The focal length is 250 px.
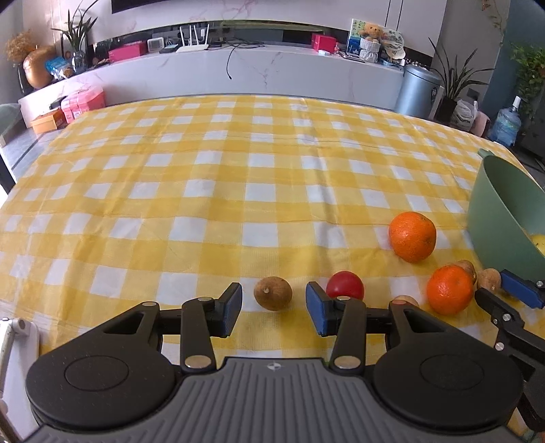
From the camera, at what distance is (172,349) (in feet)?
0.482

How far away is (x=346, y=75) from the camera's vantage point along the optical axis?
4.523 ft

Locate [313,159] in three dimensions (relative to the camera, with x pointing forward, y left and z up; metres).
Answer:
(0.301, -0.049, 0.083)

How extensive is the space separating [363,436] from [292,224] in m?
0.200

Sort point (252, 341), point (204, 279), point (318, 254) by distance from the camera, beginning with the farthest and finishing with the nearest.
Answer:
point (318, 254), point (204, 279), point (252, 341)

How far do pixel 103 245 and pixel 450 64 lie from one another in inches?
94.01

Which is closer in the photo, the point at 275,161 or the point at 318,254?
the point at 318,254

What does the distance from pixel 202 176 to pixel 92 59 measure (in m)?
2.063

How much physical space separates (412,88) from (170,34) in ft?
5.462

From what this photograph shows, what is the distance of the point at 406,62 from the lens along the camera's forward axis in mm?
1388

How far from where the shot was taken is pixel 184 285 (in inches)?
7.16

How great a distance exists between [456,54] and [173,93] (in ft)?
7.362

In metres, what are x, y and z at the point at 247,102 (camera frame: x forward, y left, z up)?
(0.408, 0.046, 0.221)

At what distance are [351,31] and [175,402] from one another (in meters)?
1.979

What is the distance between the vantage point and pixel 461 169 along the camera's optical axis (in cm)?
34.4

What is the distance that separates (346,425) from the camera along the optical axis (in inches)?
1.52

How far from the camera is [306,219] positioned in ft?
0.771

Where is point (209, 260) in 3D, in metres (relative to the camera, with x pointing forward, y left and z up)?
(0.199, 0.051, -0.026)

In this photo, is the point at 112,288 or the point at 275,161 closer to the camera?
the point at 112,288

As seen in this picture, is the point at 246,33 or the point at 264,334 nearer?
the point at 264,334

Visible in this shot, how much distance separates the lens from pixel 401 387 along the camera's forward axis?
46mm

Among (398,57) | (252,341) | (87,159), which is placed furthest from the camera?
(398,57)

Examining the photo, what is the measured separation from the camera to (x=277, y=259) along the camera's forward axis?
20.4cm
